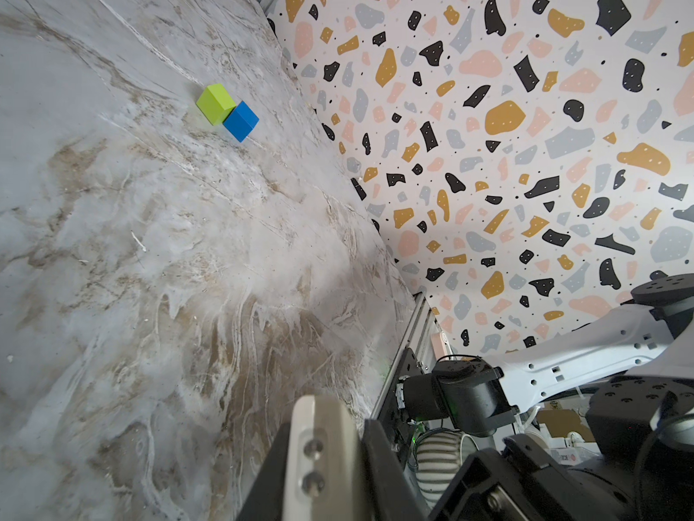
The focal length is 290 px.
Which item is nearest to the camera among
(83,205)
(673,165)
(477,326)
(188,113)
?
(83,205)

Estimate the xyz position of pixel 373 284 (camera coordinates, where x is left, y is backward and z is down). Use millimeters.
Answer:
(-48, -556, 44)

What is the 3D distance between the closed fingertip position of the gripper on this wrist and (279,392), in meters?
0.225

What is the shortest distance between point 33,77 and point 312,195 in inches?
13.31

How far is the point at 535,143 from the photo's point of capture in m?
0.596

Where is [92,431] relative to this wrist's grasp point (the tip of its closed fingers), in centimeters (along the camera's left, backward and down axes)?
(15.6, -8.0, 4.7)

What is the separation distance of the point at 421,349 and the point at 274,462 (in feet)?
1.900

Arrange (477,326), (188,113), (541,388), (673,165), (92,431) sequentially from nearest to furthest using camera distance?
(92,431) < (188,113) < (541,388) < (673,165) < (477,326)

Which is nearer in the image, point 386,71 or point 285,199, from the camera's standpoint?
point 285,199

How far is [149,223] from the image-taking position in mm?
254

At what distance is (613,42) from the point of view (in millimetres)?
525

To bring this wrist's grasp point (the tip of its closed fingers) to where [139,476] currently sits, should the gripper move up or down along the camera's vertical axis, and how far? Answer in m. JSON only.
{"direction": "down", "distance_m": 0.081}

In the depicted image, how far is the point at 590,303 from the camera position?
641mm

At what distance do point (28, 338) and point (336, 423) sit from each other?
0.214 m

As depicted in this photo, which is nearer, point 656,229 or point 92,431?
point 92,431

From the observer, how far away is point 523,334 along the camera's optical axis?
2.318 ft

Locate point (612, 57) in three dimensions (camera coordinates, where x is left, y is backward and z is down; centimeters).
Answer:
(-43.4, -53.0, -31.1)

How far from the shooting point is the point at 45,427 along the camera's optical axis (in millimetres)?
156

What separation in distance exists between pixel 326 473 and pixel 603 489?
18.9 centimetres

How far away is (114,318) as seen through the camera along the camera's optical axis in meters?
0.204

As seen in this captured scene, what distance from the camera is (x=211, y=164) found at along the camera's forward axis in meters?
0.342

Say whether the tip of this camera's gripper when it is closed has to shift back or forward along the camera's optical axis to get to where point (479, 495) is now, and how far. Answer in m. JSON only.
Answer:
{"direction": "forward", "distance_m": 0.039}

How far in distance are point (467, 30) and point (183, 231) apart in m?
0.610

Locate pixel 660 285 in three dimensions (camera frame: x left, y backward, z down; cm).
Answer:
(-37.6, -37.9, 2.8)

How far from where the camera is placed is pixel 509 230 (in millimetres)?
650

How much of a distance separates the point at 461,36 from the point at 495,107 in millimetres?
138

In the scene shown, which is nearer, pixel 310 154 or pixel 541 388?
pixel 541 388
